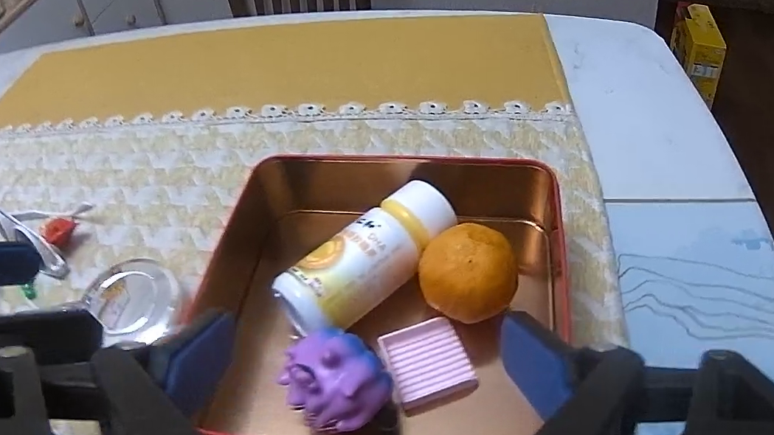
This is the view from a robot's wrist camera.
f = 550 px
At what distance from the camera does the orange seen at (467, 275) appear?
26.9cm or so.
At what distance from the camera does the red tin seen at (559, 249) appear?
27.0cm or so.
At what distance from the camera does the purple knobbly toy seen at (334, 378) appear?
23.5cm or so.
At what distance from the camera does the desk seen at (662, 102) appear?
43.2cm or so.
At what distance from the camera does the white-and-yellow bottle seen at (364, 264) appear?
28.6cm or so.
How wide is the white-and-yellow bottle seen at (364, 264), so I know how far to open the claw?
Somewhere near 4.5cm.
